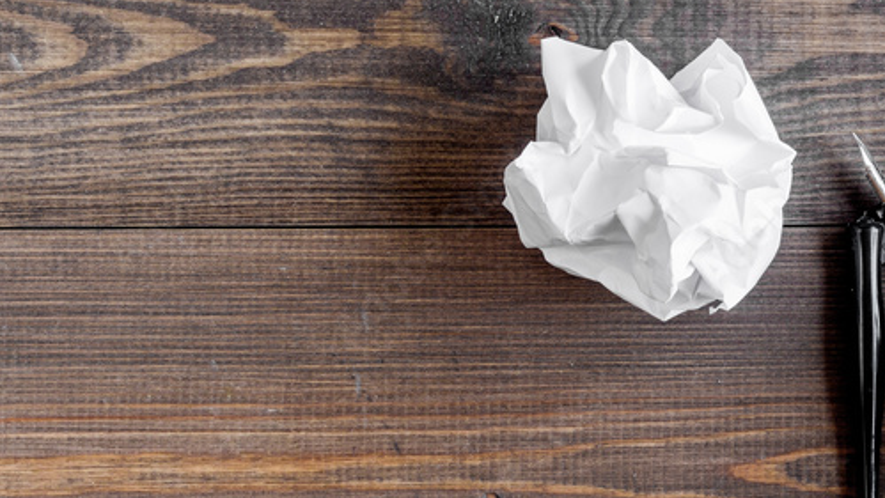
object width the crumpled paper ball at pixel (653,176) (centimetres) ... 8.6
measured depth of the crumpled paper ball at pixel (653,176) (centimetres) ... 37.8
